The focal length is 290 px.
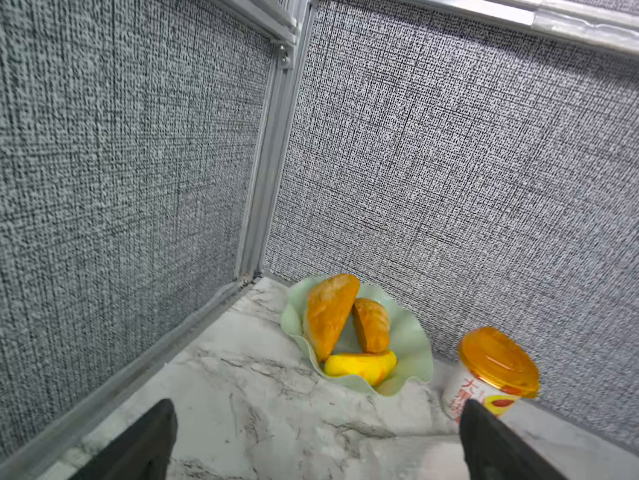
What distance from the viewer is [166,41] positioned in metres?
0.292

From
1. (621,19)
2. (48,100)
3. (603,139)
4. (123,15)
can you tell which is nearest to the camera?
(48,100)

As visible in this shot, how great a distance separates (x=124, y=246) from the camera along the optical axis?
12.49 inches

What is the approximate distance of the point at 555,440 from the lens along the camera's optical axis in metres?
0.418

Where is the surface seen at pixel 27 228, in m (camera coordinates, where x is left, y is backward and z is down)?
(0.240, -0.227, -0.009)

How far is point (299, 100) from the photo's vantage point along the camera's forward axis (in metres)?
0.517

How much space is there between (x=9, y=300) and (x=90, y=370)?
13.0cm

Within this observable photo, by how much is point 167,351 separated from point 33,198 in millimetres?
229

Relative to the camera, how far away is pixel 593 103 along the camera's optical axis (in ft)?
1.352

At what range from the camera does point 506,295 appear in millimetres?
513

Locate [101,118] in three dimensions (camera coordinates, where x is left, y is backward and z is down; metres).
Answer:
(0.197, -0.255, -0.103)

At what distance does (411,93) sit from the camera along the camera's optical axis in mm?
464

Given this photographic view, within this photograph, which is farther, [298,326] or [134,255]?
[298,326]

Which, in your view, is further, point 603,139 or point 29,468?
point 603,139

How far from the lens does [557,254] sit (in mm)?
476

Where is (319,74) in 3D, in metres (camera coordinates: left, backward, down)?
(0.000, -0.494, -0.263)

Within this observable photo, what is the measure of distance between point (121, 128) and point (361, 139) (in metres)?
0.358

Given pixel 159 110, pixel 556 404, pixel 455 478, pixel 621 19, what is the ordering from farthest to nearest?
1. pixel 556 404
2. pixel 621 19
3. pixel 159 110
4. pixel 455 478

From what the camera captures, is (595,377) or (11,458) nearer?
(11,458)

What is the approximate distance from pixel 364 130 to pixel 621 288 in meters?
0.470

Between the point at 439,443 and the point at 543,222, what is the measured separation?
353 millimetres

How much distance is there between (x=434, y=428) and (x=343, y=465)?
14.4cm

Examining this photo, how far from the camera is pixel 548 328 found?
1.668 ft
